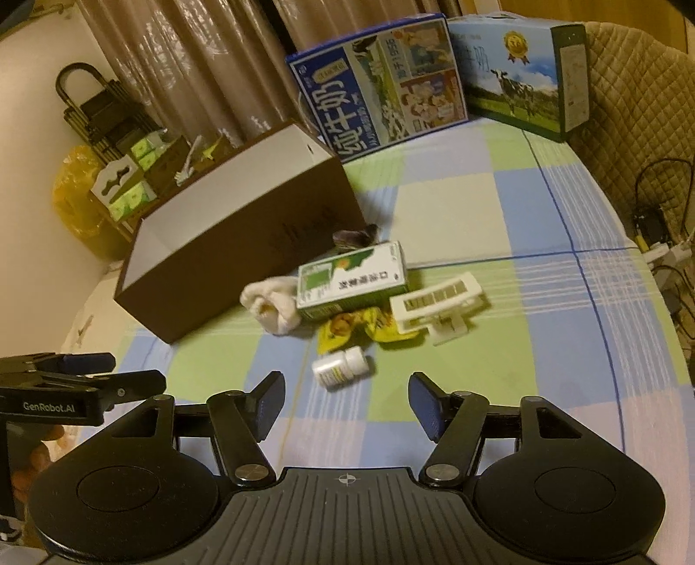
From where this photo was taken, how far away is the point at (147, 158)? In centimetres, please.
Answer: Roughly 130.0cm.
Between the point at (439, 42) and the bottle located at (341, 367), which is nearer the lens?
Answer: The bottle located at (341, 367).
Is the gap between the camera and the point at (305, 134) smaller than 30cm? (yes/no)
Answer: No.
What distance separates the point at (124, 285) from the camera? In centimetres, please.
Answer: Roughly 38.6cm.
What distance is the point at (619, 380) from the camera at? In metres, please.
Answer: Roughly 0.201m.
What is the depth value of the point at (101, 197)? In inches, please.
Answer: Roughly 47.2in.
